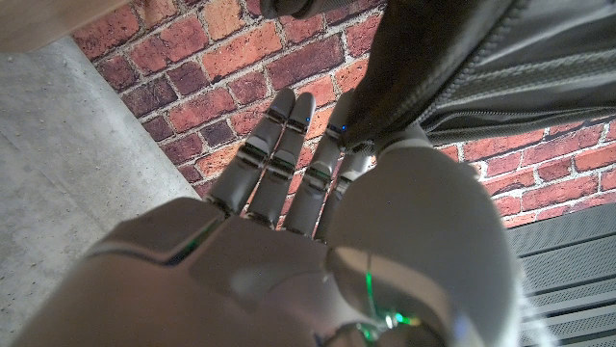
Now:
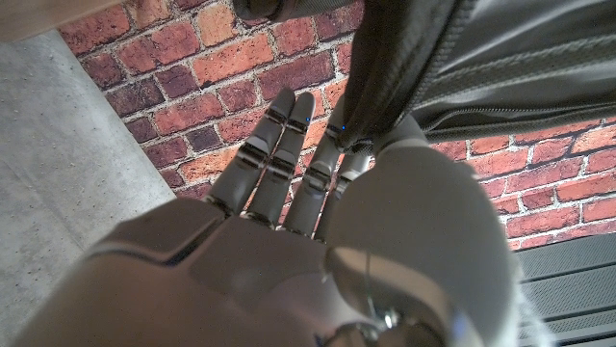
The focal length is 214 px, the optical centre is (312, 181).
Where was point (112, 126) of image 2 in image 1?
[127, 127]
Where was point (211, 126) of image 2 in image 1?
[224, 120]
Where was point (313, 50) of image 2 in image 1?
[321, 35]
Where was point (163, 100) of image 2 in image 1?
[176, 98]
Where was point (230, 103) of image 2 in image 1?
[241, 96]
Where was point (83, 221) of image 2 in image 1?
[113, 220]
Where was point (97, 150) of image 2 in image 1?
[118, 152]
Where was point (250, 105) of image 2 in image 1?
[261, 97]
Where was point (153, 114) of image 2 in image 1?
[167, 112]
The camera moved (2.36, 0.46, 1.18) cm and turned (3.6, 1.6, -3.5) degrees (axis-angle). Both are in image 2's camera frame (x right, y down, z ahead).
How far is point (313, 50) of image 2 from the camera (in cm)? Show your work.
In image 1: (321, 35)
Lens distortion: small, but non-square pixels can throw off triangulation
Depth ≈ 48.3 cm
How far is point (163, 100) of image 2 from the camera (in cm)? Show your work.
In image 1: (176, 98)
Lens distortion: small, but non-square pixels can throw off triangulation
Depth ≈ 54.3 cm
